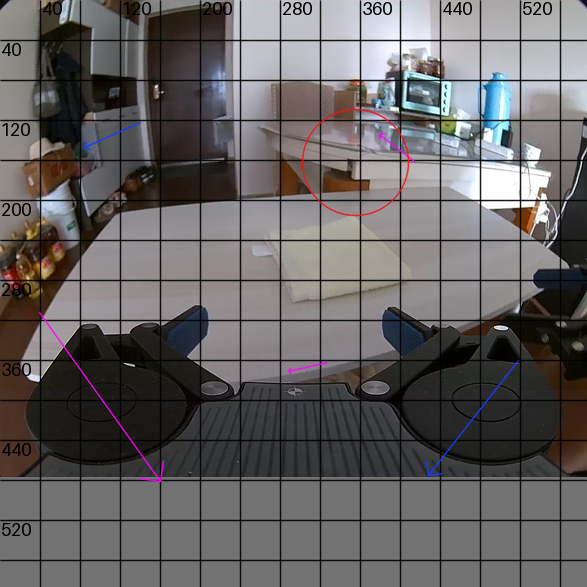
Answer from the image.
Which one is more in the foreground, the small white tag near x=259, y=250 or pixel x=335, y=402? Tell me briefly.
Pretty sure it's pixel x=335, y=402.
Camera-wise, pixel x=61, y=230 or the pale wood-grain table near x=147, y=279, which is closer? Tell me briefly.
I'd say the pale wood-grain table near x=147, y=279.
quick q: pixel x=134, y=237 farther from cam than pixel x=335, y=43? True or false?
False.
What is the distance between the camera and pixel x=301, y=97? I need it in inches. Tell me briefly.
65.1 in from the camera.
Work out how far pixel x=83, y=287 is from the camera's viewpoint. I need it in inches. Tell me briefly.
It's about 10.9 in away.
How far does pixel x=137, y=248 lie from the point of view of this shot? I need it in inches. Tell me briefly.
Roughly 14.3 in.
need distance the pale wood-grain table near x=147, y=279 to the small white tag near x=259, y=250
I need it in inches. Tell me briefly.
It's about 6.0 in.
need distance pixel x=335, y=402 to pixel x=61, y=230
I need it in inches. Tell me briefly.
That's roughly 84.8 in.
